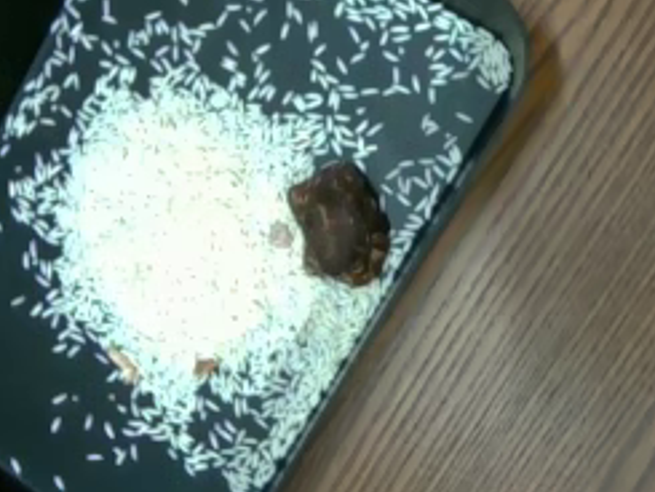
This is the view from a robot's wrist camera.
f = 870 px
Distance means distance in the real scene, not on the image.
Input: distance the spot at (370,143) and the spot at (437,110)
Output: 2.7 cm
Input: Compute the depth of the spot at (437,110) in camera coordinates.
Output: 30.7 cm
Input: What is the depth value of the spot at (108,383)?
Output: 35.5 cm
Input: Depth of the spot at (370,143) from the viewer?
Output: 31.4 cm
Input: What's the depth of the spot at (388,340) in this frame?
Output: 32.3 cm
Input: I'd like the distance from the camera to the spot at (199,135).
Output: 33.3 cm
